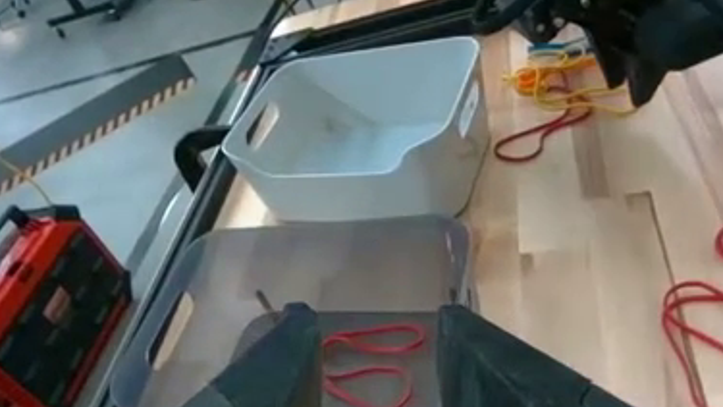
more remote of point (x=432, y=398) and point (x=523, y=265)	point (x=523, y=265)
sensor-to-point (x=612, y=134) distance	488 millimetres
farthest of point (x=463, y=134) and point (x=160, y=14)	point (x=160, y=14)
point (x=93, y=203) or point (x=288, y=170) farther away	point (x=93, y=203)
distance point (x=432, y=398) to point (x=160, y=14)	4224 millimetres
